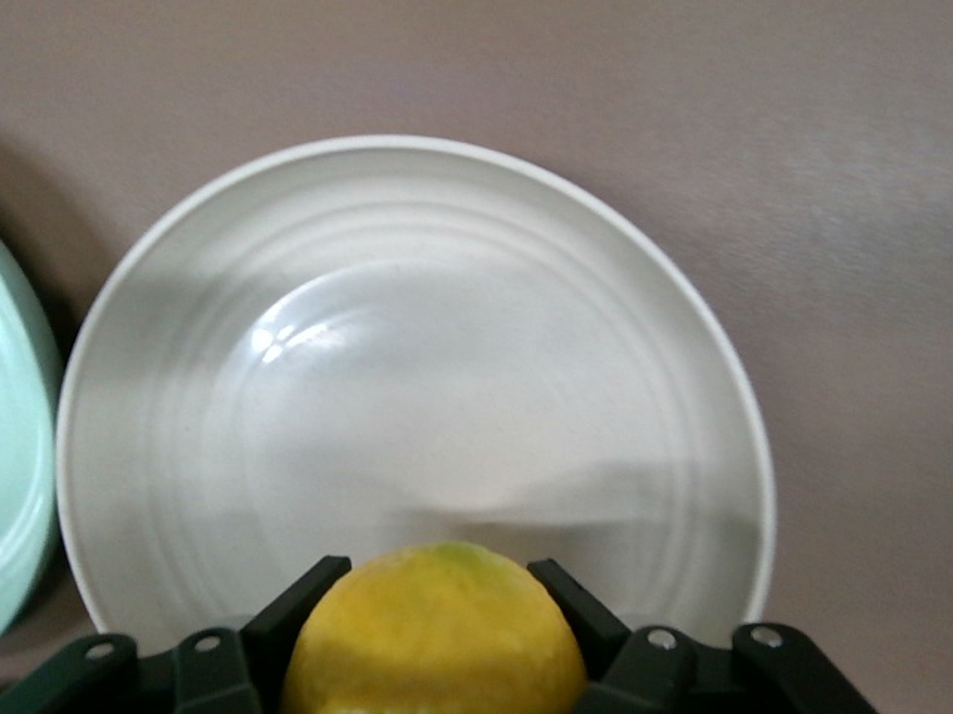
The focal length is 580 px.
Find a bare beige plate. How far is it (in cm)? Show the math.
Position in the image: (417, 372)
Edge pixels: (61, 397), (749, 386)
Size in pixels = √((749 − 61)² + (397 − 386)²) = 688 px
Actual size ≈ 19.2 cm
Distance = focal length × actual size ÷ size in pixels = 580 × 19.2 ÷ 688 = 16.2 cm
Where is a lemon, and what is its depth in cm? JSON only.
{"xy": [432, 640], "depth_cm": 10.1}
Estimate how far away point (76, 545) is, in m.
0.172
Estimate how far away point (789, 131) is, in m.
0.154
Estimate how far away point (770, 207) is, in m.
0.157
